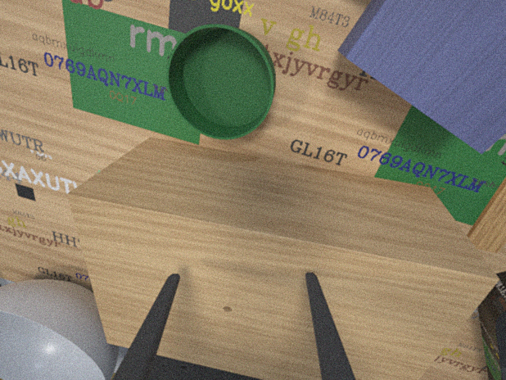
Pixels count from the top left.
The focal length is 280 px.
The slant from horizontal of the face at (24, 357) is 73 deg.
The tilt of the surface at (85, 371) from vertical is 24 deg.
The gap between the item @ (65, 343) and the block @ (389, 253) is 6.4 centimeters.
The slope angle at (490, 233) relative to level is 0 deg.
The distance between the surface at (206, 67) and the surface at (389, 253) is 12.7 centimeters.
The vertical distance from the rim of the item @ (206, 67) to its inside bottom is 1.7 centimeters.
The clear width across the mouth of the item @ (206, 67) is 5.1 centimeters.
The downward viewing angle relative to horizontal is 58 deg.
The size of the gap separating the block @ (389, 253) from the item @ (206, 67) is 1.6 centimeters.
